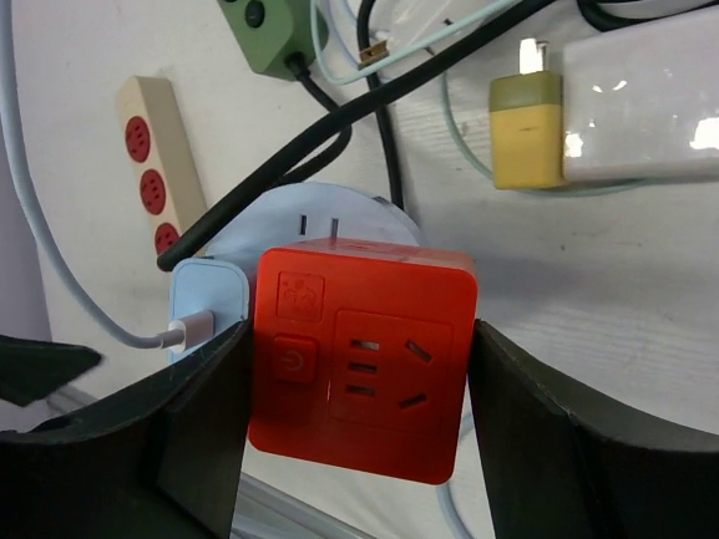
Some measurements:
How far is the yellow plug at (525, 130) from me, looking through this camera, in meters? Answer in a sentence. The camera sees the yellow plug at (525, 130) at a depth of 0.189 meters.
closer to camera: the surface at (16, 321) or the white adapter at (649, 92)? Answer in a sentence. Between the surface at (16, 321) and the white adapter at (649, 92), the one that comes first in depth is the white adapter at (649, 92).
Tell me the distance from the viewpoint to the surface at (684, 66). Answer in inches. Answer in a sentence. The z-distance from the camera to the surface at (684, 66) is 6.4 inches.
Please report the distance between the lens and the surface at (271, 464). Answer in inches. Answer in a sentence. In this image, the depth of the surface at (271, 464) is roughly 15.8 inches.
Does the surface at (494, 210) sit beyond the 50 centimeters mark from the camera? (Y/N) N
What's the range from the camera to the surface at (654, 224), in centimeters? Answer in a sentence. The distance between the lens and the surface at (654, 224) is 20.2 centimeters.
